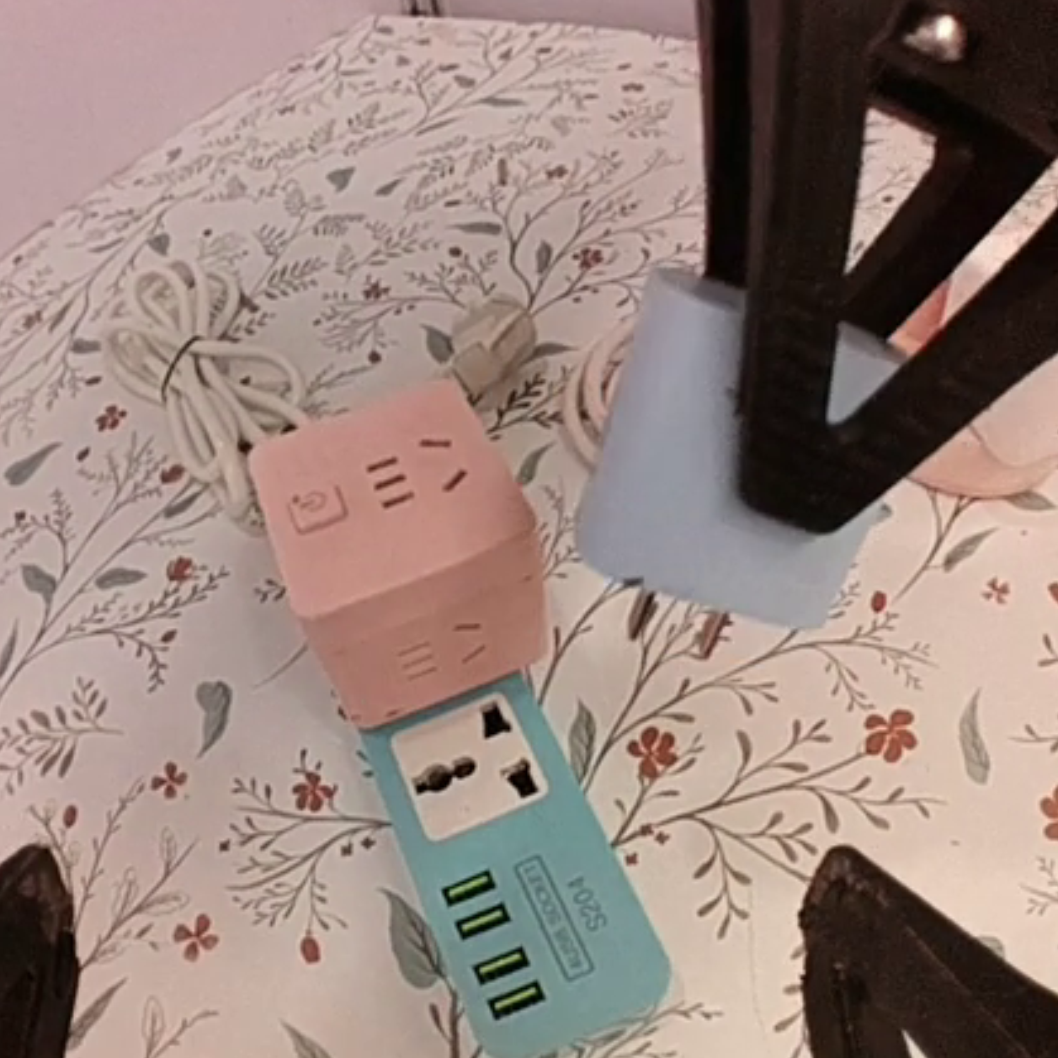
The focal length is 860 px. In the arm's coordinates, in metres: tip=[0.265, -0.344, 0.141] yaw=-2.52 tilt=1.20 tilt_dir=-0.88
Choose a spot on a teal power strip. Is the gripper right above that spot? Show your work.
Teal power strip: pixel (546, 938)
Going straight down, the gripper lands at: (519, 1020)
Gap right in the picture ≈ 0.007 m
Gap up in the picture ≈ 0.021 m
Picture right, in the arm's axes = (cos(yaw), sin(yaw)) = (cos(-2.52), sin(-2.52)) = (-0.813, -0.582)
Picture up, in the arm's axes = (-sin(yaw), cos(yaw)) = (0.582, -0.813)
Move = gap right · picture right + gap up · picture up = 0.007 · (-0.813, -0.582) + 0.021 · (0.582, -0.813) = (0.007, -0.021) m
Goal = tip + move = (0.265, -0.344) + (0.007, -0.021) = (0.272, -0.365) m
Distance to move = √(0.007² + (-0.021)²) = 0.022 m
Lined up (within 0.02 m)? 0.022 ≥ 0.02, so no
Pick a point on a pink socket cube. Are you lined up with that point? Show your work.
Pink socket cube: pixel (400, 518)
Going straight down, the gripper lands at: (519, 1020)
Gap right in the picture ≈ -0.017 m
Gap up in the picture ≈ 0.103 m
Picture right, in the arm's axes = (cos(yaw), sin(yaw)) = (cos(-2.52), sin(-2.52)) = (-0.813, -0.582)
Picture up, in the arm's axes = (-sin(yaw), cos(yaw)) = (0.582, -0.813)
Move = gap right · picture right + gap up · picture up = -0.017 · (-0.813, -0.582) + 0.103 · (0.582, -0.813) = (0.074, -0.074) m
Goal = tip + move = (0.265, -0.344) + (0.074, -0.074) = (0.339, -0.418) m
Distance to move = √(0.074² + (-0.074)²) = 0.105 m
Lined up (within 0.02 m)? 0.105 ≥ 0.02, so no
